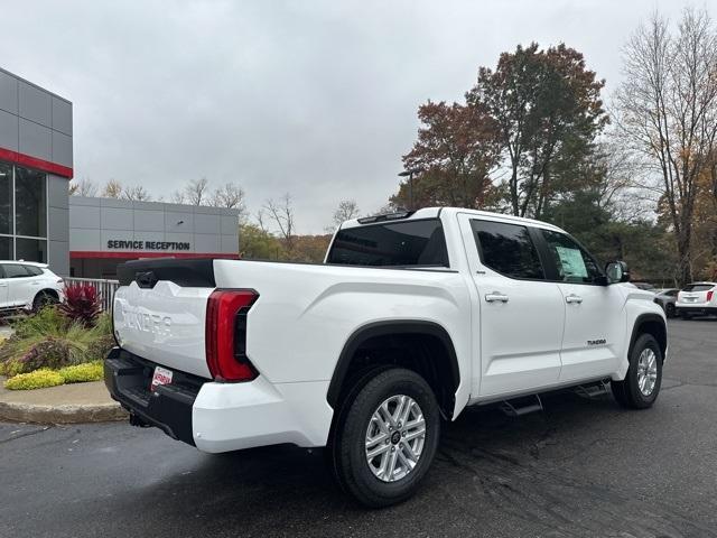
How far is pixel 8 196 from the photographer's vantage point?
1658 centimetres

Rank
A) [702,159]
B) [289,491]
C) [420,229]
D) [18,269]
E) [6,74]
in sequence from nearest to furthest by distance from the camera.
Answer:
[289,491]
[420,229]
[18,269]
[6,74]
[702,159]

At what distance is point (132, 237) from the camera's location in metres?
31.6

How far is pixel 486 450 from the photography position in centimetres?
435

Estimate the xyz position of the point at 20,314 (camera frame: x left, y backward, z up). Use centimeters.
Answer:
(573, -905, -77)

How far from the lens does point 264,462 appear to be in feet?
13.5

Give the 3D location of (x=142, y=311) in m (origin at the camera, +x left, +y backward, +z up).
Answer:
(1.37, -3.39, -0.27)

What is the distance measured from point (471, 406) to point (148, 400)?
218 centimetres

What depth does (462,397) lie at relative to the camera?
12.1 feet

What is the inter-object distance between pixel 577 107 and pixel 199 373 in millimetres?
35067

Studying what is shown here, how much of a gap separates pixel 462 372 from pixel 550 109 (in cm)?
3266

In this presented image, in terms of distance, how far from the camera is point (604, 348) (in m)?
5.07

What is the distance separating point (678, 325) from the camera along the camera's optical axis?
18.2m

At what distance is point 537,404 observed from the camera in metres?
4.34

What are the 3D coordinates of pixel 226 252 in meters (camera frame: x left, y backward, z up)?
(8.69, -35.22, 1.07)

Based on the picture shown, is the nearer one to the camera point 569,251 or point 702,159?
point 569,251

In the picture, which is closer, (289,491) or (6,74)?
(289,491)

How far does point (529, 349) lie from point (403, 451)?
1.43m

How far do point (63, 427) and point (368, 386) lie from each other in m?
3.57

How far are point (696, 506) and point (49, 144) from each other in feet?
64.4

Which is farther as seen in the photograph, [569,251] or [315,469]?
[569,251]

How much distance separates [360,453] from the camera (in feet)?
10.1

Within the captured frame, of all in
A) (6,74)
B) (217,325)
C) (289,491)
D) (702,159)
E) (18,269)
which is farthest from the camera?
(702,159)
